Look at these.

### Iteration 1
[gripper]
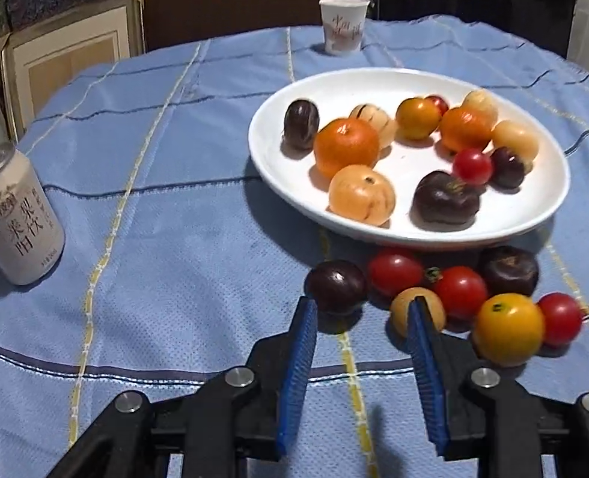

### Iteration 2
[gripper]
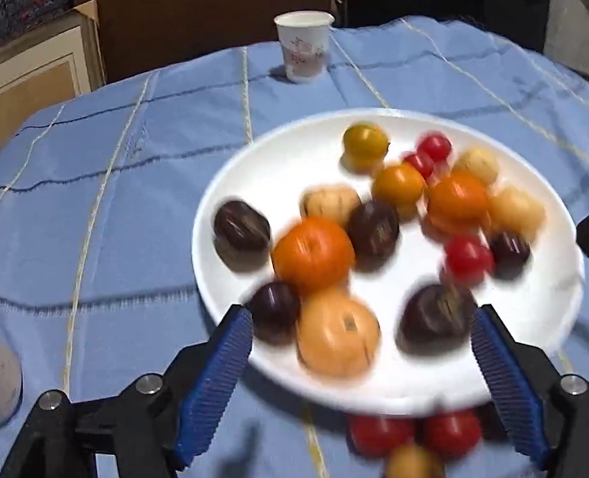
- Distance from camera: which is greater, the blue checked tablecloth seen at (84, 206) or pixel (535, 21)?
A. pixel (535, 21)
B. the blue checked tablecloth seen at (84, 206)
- A. pixel (535, 21)
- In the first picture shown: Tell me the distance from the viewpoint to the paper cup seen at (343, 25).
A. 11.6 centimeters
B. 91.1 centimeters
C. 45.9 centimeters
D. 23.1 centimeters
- C. 45.9 centimeters
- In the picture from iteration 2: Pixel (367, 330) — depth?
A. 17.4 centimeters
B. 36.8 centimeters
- A. 17.4 centimeters
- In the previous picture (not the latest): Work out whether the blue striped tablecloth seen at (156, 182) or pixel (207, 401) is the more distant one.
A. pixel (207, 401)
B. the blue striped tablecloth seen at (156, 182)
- B. the blue striped tablecloth seen at (156, 182)
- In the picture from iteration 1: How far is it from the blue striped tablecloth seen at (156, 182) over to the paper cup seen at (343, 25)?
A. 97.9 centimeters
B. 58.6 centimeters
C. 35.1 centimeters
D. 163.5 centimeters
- C. 35.1 centimeters
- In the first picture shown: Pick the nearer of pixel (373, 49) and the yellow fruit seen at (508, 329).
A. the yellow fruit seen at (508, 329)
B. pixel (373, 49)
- A. the yellow fruit seen at (508, 329)
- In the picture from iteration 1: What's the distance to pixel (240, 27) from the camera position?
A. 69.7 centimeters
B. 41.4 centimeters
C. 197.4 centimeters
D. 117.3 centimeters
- D. 117.3 centimeters
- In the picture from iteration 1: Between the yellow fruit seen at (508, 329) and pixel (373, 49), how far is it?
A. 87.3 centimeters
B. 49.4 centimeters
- B. 49.4 centimeters
